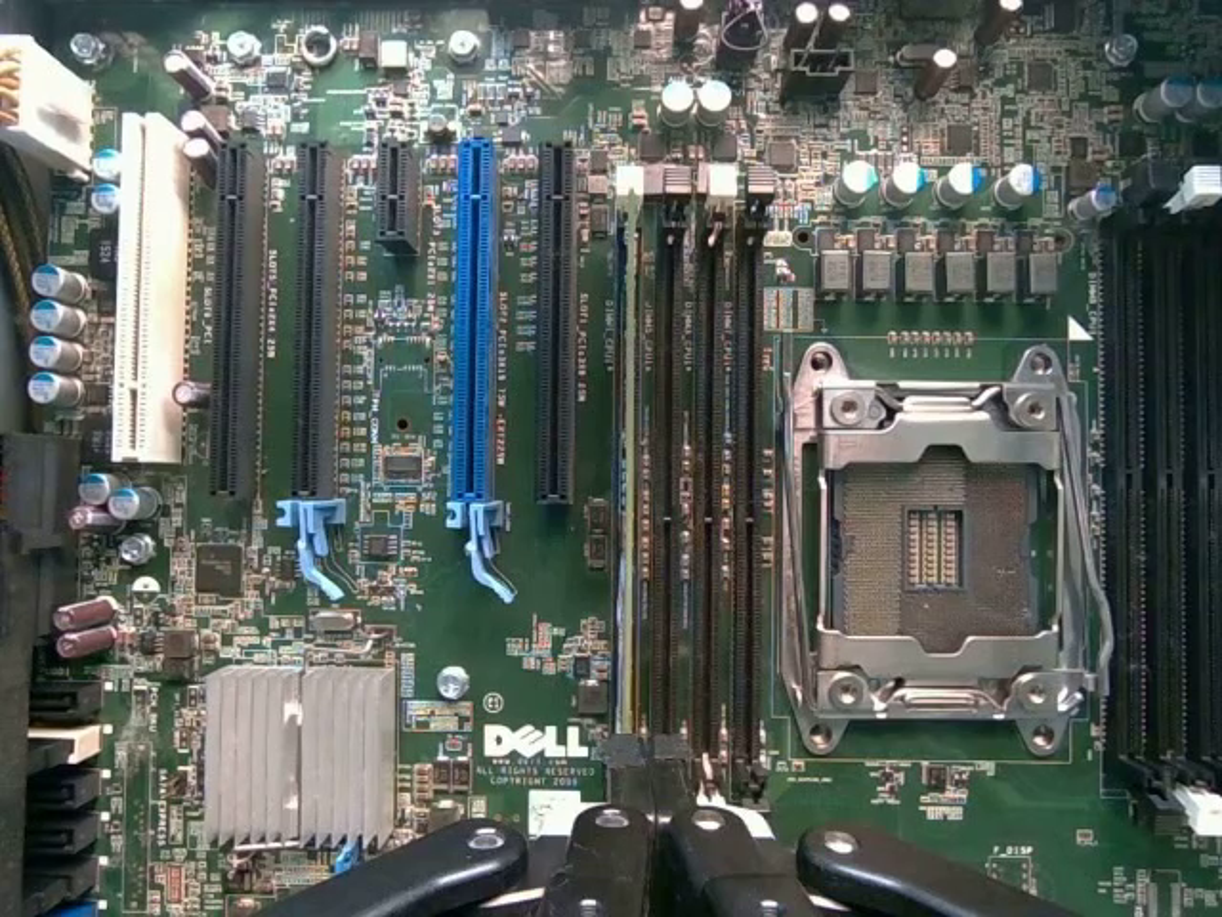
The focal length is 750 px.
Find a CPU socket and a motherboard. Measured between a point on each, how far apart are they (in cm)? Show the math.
CPU socket: pixel (936, 600), depth ≈ 18.8 cm
Motherboard: pixel (541, 390), depth ≈ 18.7 cm
Offset across the image ≈ 11.2 cm
Depth offset = 18.8 − 18.7 = 0.1 cm
Total distance = √(offset across the image² + depth offset²) = √(11.2² + 0.1²) = 11.2 cm
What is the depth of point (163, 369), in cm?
18.7
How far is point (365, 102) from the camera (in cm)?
19.7
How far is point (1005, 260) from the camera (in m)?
0.187
